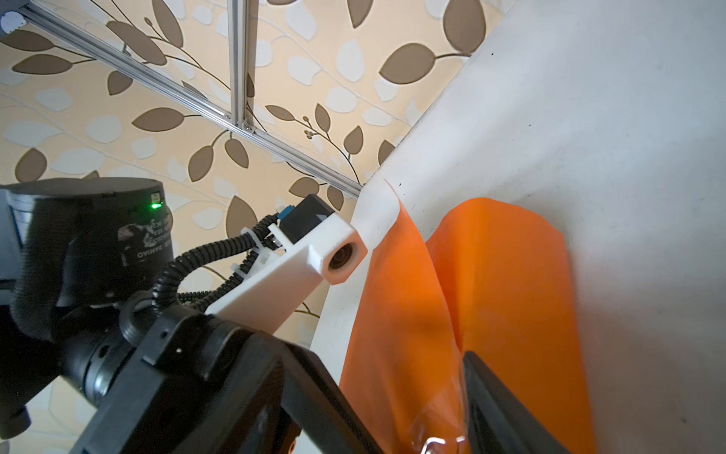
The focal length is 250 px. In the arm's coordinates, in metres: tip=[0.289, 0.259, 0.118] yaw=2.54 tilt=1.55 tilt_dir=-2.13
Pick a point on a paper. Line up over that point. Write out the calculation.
Paper: at (503, 275)
Where the gripper would land: (571, 435)
Error right in the image ≈ 0.038 m (as if seen from straight overhead; perspective puts the point's pixel left of the landing spot)
Error up in the image ≈ 0.038 m
Image right, in the arm's axes = (cos(yaw), sin(yaw)) = (cos(2.54), sin(2.54)) = (-0.824, 0.566)
Image up, in the arm's axes = (-sin(yaw), cos(yaw)) = (-0.566, -0.824)
Move = error right * image right + error up * image up = 0.038 * (-0.824, 0.566) + 0.038 * (-0.566, -0.824) = (-0.053, -0.010) m
New position = tip + move = (0.289, 0.259) + (-0.053, -0.010) = (0.236, 0.249) m
Distance to move = sqrt((-0.053)^2 + (-0.010)^2) = 0.054 m
Lined up to begin with (within 0.02 m)? 0.054 >= 0.02, so no
